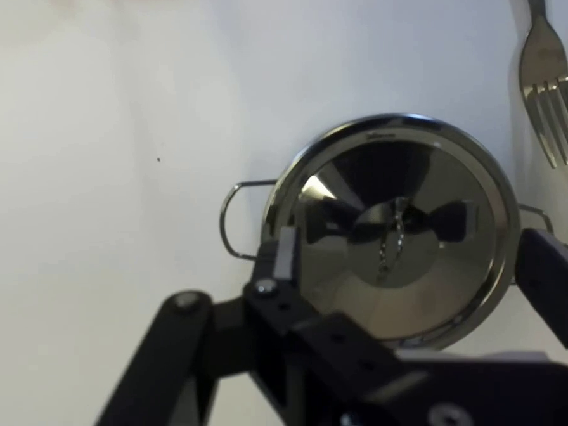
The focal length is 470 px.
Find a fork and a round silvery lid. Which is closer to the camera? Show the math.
Fork: pixel (546, 87), depth ≈ 22.7 cm
Round silvery lid: pixel (393, 193), depth ≈ 19.4 cm
Depths: 19.4 < 22.7
Closer to the camera: round silvery lid
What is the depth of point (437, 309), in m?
0.21
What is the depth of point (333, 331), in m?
0.10
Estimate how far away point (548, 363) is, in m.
0.10
